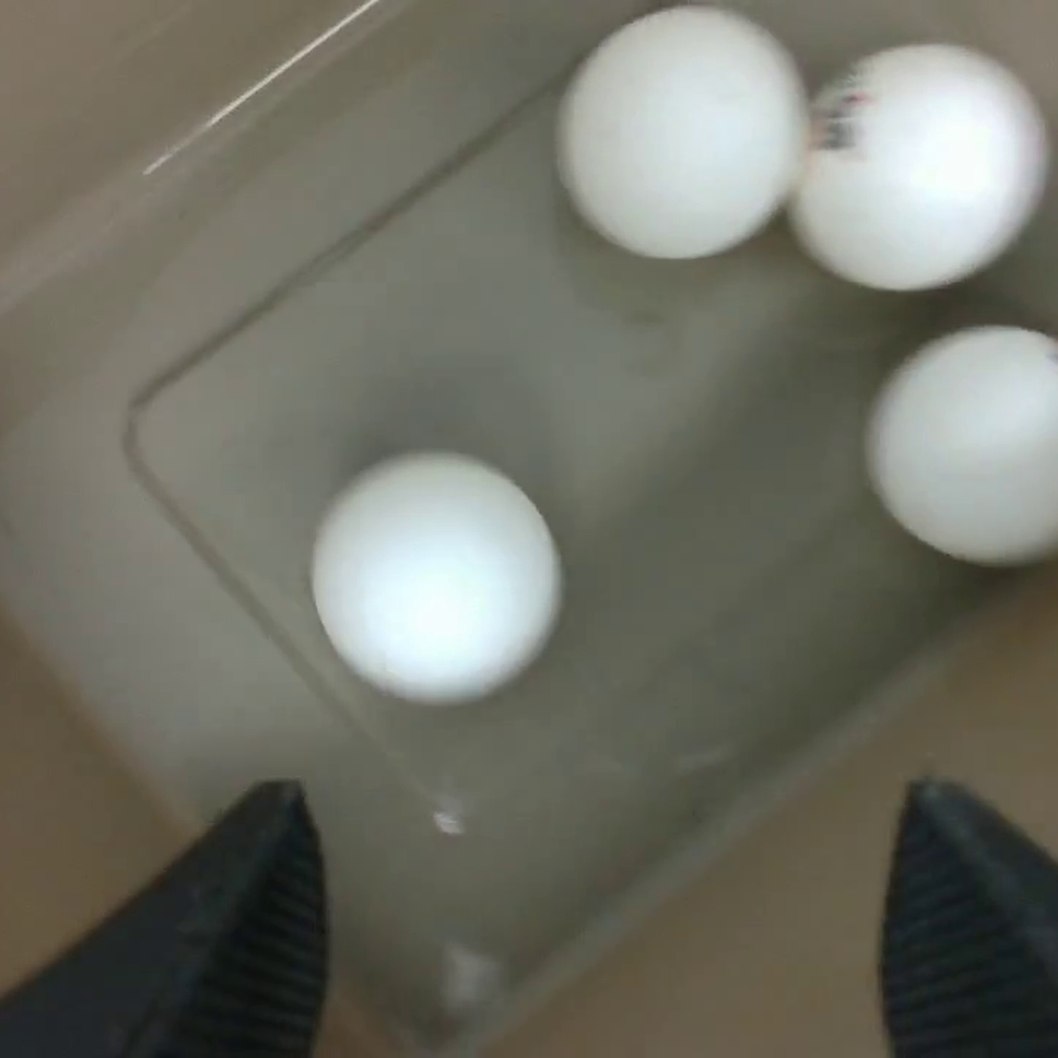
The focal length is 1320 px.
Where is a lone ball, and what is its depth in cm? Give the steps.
Location: (434, 573)
Edges: (345, 488), (524, 667)
Size in pixels = √((524 − 345)² + (667 − 488)²) = 253 px
Real size ≈ 4.0 cm
Depth = focal length × real size / size in pixels = 1320 × 4.0 / 253 = 20.9 cm
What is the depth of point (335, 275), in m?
0.24
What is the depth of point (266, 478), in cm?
23.2
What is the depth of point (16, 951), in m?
0.17
